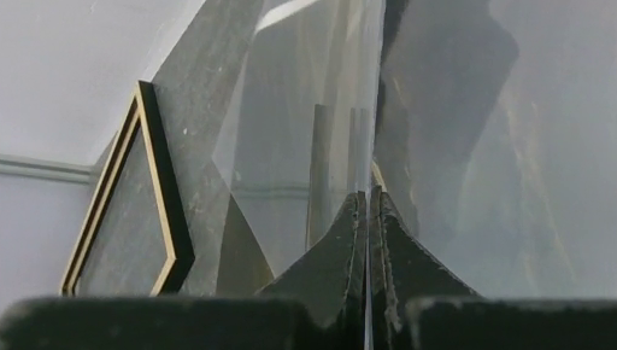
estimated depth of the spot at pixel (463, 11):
27cm
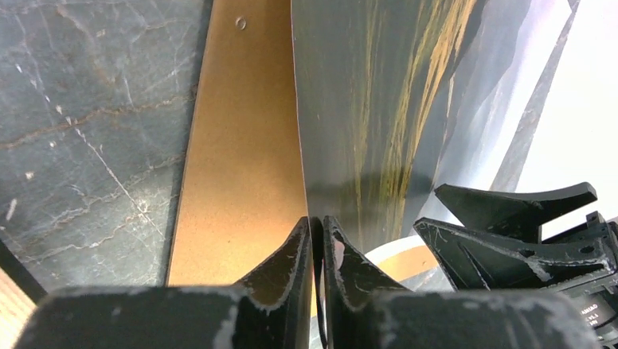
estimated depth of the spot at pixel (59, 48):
11cm
